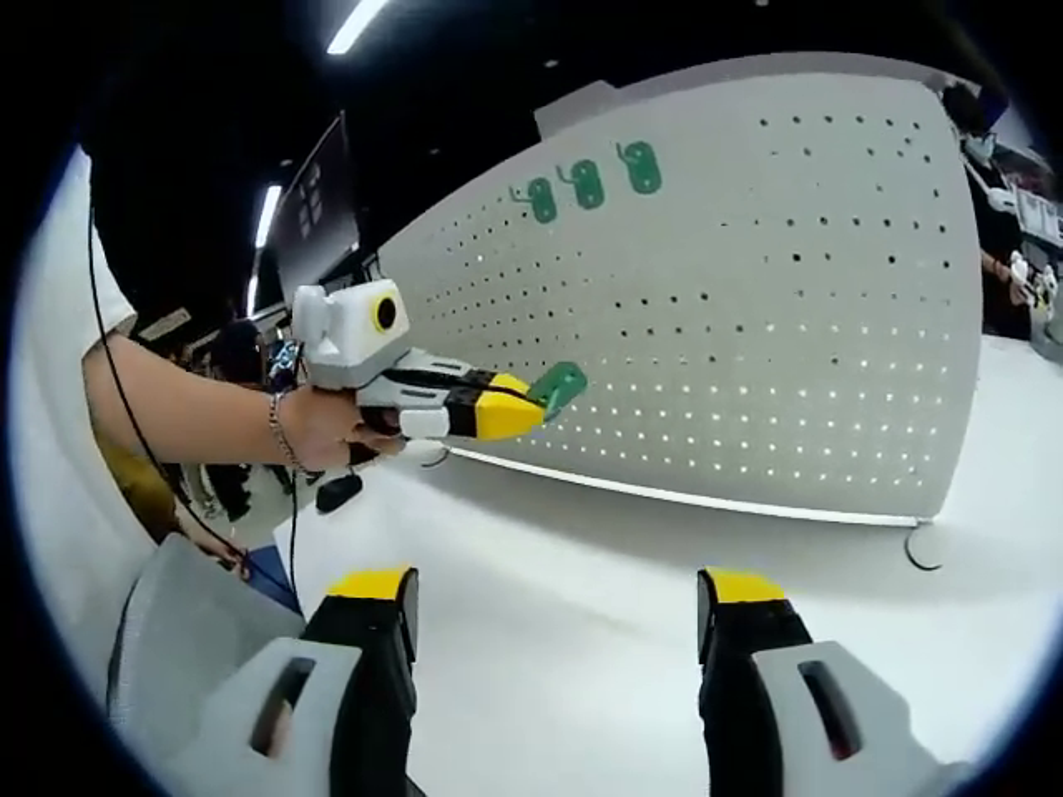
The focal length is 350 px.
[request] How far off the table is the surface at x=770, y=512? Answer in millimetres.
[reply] about 0mm
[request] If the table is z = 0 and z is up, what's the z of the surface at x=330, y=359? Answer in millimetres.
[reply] about 237mm
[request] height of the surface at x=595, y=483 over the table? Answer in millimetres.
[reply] about 0mm
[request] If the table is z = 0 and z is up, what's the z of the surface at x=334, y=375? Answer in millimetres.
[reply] about 226mm
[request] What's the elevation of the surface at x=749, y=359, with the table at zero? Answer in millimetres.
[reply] about 155mm
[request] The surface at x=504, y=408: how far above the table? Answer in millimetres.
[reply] about 171mm
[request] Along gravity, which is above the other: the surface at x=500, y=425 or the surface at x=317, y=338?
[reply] the surface at x=317, y=338
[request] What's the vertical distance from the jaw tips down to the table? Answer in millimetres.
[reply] about 145mm
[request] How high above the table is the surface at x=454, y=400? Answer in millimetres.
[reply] about 185mm
